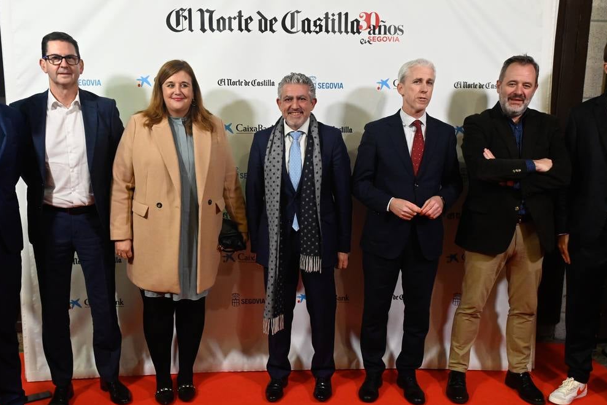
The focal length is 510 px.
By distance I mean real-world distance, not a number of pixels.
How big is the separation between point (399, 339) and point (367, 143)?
1.37 m

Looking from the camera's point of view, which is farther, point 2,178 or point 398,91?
point 398,91

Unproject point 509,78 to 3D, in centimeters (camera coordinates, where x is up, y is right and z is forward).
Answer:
(67, 111, 278)

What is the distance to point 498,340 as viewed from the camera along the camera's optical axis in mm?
3384

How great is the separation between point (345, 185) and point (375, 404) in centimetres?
126

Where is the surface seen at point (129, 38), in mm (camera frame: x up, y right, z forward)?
(971, -1036, 3075)

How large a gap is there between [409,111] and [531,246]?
1.03m

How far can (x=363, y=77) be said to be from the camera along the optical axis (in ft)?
10.6

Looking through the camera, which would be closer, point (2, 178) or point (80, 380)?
point (2, 178)

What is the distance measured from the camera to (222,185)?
9.28 feet

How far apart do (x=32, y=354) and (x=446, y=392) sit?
2.56 m

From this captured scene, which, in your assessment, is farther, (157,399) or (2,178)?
(157,399)

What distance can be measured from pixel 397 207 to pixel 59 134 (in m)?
1.77

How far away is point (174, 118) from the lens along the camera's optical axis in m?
2.73

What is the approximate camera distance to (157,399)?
2.82 m

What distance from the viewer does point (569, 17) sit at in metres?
3.56

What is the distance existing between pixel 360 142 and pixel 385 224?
588 millimetres

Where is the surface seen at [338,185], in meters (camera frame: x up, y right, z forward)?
(0.09, 0.19, 2.82)

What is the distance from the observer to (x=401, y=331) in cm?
336

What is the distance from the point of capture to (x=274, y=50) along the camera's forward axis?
316cm

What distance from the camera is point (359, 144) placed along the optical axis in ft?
10.2
